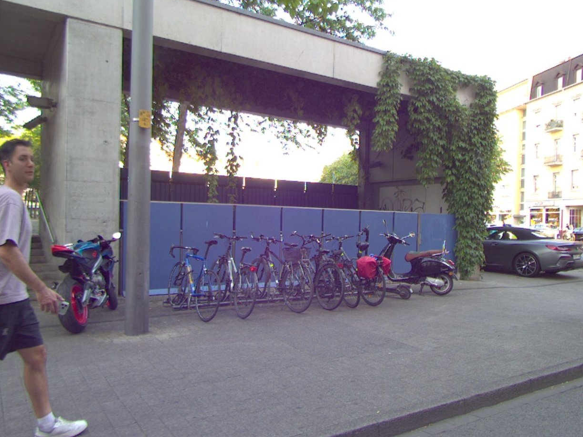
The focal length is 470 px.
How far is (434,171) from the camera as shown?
11368mm

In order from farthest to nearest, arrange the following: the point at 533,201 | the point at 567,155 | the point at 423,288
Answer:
the point at 533,201 → the point at 567,155 → the point at 423,288

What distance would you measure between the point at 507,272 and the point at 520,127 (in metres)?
58.8

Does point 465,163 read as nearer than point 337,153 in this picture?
Yes

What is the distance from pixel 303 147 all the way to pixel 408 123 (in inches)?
390

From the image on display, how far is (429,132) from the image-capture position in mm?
11054

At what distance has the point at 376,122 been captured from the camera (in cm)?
1037

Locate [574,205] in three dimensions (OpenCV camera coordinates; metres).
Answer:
(32.87, -1.46, 54.99)

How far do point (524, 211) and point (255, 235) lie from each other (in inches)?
2471

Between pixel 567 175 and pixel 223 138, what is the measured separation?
182 ft

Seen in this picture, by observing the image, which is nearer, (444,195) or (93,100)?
(93,100)

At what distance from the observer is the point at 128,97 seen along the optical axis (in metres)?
5.57

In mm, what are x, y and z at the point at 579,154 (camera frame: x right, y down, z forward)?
(31482, -6707, 51755)

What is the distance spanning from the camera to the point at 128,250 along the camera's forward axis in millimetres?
5411

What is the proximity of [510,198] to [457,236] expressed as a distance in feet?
195

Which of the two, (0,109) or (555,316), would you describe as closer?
(555,316)

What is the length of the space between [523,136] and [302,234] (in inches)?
2463

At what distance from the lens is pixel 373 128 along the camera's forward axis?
10.3 metres

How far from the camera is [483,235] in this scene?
47.2ft

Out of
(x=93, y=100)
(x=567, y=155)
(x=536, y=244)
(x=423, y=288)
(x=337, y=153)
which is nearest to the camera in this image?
(x=93, y=100)

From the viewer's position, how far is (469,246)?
11.9 metres

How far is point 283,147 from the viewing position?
21.3 m

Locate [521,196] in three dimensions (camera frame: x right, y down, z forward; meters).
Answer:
(30.52, -2.78, 62.78)
